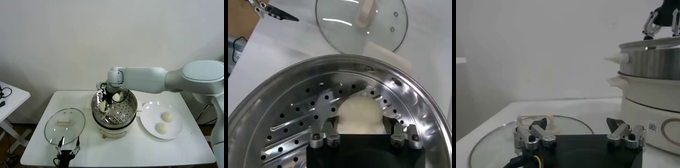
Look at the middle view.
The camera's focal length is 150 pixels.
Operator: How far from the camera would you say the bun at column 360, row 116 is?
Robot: Around 22.3 centimeters.
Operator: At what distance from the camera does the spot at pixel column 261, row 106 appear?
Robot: Around 20.3 centimeters.
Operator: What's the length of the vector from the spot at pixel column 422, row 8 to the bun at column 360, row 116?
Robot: Around 48.3 centimeters.
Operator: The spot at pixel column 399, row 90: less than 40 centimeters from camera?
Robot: Yes.
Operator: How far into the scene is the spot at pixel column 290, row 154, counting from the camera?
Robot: Around 23.3 centimeters.
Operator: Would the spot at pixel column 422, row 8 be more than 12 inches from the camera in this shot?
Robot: Yes.
